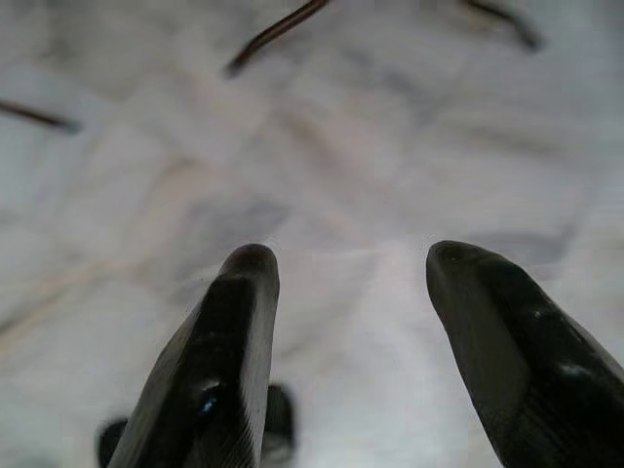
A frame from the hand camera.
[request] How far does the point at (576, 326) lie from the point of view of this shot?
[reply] 6.3 cm.
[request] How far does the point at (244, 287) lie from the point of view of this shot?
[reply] 7.2 cm.
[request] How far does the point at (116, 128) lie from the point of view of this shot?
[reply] 81.7 cm.
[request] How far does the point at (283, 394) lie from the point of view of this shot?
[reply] 64.5 cm.
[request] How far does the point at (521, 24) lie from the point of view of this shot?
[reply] 77.2 cm.
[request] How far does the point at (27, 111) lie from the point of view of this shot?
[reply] 75.0 cm.
